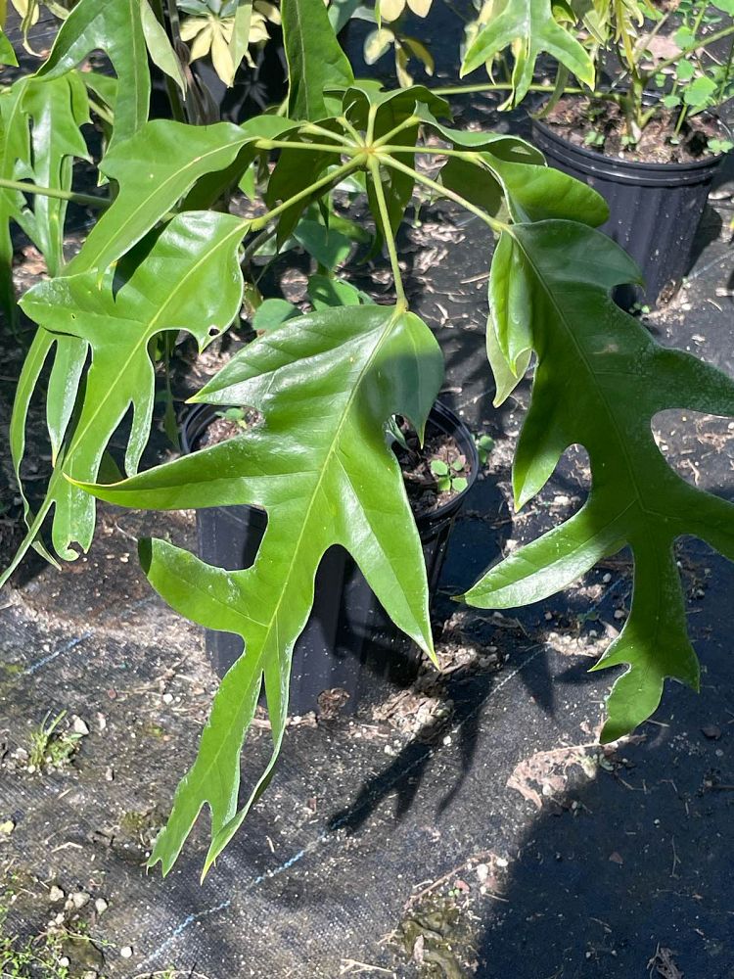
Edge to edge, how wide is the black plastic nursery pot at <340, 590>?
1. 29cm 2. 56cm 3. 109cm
1

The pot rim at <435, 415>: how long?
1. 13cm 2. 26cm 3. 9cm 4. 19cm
2

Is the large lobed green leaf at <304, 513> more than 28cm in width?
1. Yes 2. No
2

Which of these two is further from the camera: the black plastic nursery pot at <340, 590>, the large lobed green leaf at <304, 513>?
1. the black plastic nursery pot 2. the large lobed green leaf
1

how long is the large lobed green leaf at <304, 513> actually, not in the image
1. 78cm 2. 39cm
2

